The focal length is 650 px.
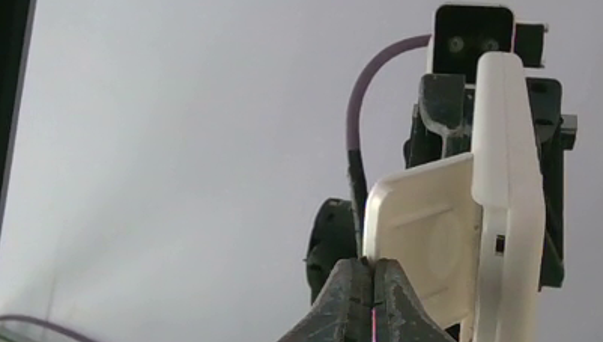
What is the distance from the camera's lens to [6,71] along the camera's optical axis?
2.333m

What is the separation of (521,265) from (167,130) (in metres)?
0.685

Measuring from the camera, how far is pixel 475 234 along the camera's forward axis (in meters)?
0.174

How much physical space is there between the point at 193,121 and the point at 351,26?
221 mm

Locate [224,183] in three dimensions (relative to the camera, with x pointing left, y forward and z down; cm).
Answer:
(8.7, 79.0, 1.4)

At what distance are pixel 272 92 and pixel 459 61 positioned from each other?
0.437m

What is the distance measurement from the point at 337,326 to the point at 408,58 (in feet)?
2.025

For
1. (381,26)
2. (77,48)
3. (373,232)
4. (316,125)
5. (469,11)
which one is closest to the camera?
(373,232)

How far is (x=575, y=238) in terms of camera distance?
26.05 inches

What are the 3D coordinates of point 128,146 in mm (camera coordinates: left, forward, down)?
(206, 827, -29)

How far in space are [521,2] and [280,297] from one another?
43.5cm

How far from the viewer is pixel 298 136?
748 mm

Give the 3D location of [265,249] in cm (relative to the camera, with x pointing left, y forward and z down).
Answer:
(4.0, 78.8, 9.3)

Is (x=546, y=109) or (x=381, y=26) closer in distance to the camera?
(x=546, y=109)

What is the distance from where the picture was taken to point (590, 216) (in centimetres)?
65.2

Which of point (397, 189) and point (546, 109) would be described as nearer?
point (397, 189)

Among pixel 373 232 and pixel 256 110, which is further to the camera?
pixel 256 110

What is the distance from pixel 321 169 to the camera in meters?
0.746

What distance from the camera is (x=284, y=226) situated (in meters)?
0.774

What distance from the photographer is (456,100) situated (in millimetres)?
278

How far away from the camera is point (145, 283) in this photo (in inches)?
33.68

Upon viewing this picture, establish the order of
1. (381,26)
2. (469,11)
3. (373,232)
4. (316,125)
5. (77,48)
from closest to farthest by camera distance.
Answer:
(373,232) → (469,11) → (381,26) → (316,125) → (77,48)

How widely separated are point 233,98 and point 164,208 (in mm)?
167
